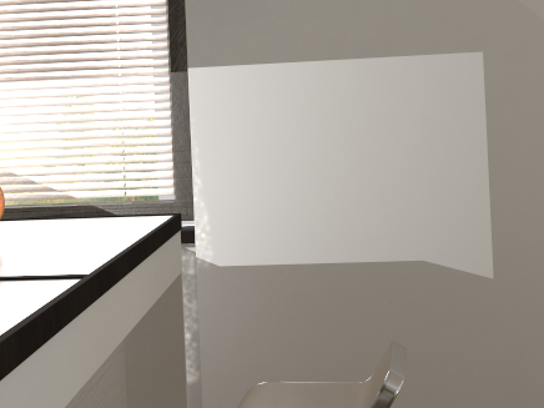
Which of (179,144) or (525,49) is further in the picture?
(179,144)

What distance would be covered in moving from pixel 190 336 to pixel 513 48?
5.41ft

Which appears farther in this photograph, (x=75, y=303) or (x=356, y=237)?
(x=356, y=237)

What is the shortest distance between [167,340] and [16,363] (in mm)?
2084

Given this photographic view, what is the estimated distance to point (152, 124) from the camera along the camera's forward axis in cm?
450

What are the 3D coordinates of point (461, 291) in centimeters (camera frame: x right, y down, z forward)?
(70, 32, 420)

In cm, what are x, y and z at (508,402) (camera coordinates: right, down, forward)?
(88, 74, 422)

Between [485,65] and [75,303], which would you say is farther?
[485,65]

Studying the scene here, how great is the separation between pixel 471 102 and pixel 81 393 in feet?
6.24

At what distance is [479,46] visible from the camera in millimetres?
4124

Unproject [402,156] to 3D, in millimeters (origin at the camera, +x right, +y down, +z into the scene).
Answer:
(484, -178, 4167)

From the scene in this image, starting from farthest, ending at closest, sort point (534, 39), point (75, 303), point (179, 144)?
point (179, 144) → point (534, 39) → point (75, 303)

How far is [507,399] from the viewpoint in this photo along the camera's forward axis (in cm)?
422

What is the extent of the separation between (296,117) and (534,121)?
2.86 feet

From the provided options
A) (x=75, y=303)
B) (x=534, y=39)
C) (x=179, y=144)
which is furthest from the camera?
(x=179, y=144)

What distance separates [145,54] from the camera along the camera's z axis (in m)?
4.48

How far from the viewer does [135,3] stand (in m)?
4.47

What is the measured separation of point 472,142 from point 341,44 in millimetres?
607

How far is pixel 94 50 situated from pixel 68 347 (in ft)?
8.74

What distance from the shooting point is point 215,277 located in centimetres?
423

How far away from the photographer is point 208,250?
4219mm

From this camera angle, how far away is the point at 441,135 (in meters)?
4.16

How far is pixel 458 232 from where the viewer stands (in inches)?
165
